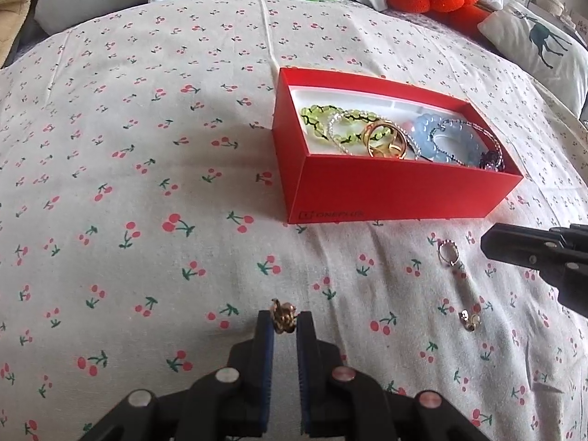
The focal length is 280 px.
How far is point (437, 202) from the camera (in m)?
0.17
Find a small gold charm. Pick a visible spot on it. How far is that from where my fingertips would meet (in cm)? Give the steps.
Where the fingertips would meet: at (282, 323), depth ≈ 13.1 cm
Small gold charm: at (284, 314), depth ≈ 12.7 cm
Ahead = object depth - fingertip depth = 12.7 - 13.1 = -0.4 cm
Right of the fingertips ≈ 0.1 cm
Down from the fingertips ≈ -0.6 cm
Total distance = sqrt(ahead^2 + right^2 + down^2) = sqrt((-0.4)^2 + 0.1^2 + (-0.6)^2) = 0.7 cm
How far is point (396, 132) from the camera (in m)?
0.15
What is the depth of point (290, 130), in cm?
15.2
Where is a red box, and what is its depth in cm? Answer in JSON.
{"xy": [340, 187], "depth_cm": 14.6}
